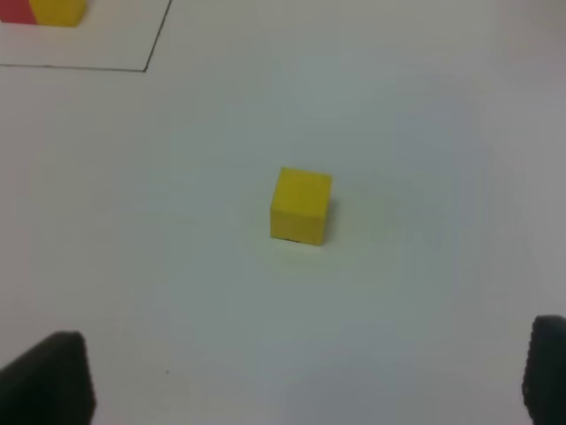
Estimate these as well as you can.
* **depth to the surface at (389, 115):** 51 cm.
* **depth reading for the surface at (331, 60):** 55 cm.
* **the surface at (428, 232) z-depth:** 43 cm.
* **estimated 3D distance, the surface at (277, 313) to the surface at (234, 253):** 6 cm.
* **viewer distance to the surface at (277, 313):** 38 cm.
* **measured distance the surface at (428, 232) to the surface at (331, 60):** 22 cm.
